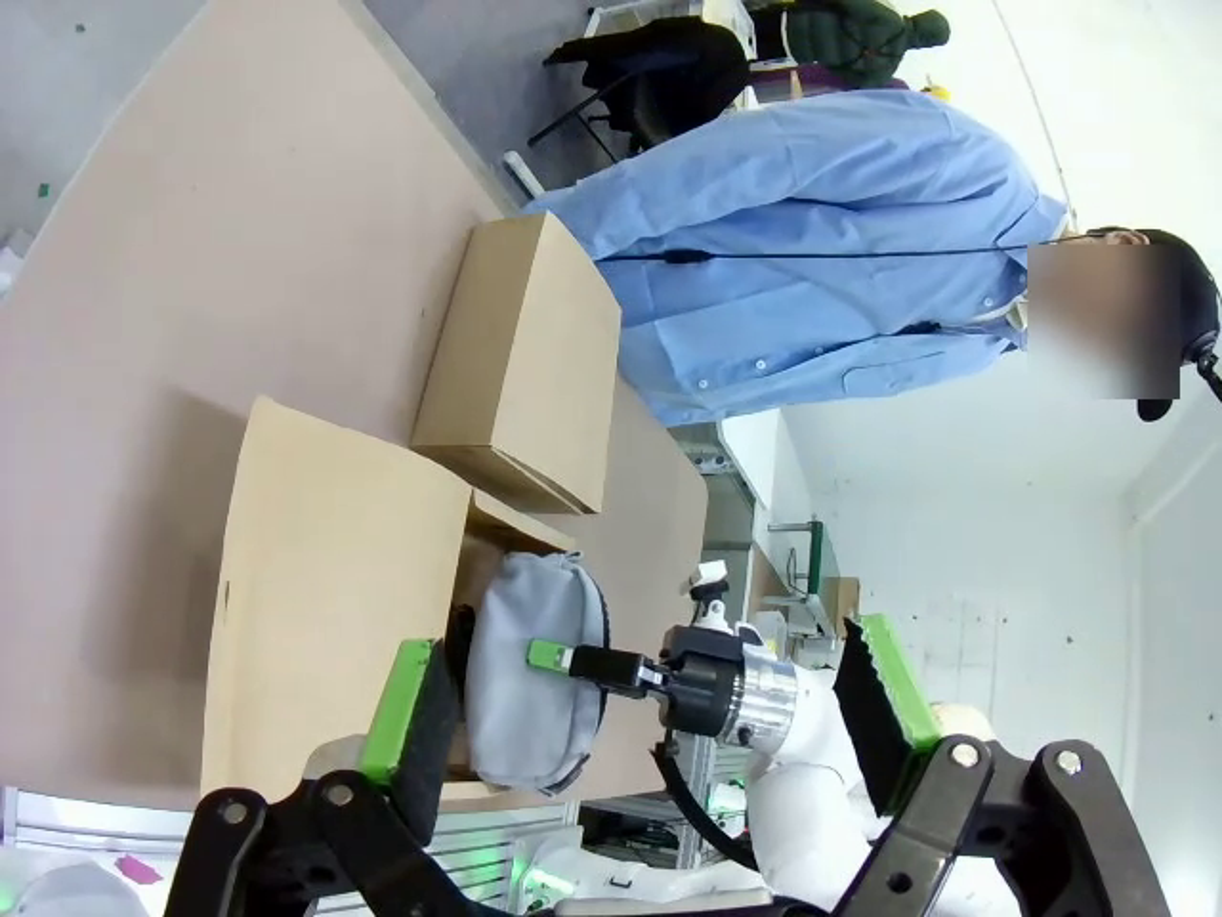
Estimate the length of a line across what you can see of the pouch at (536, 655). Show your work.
Actual size ≈ 20.2 cm
Edges: (532, 789), (540, 558)
Apparent size = √((540 - 532)² + (789 - 558)²) = 231 px
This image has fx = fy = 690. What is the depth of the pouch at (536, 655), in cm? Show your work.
Distance = focal length × actual size / apparent size = 690 × 20.2 / 231 = 60.3 cm
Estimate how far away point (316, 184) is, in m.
0.472
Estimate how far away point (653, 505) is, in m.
1.097
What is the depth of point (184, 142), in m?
0.361
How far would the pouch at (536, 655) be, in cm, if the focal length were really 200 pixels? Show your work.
Distance = focal length × actual size / apparent size = 200 × 20.2 / 231 = 17.5 cm
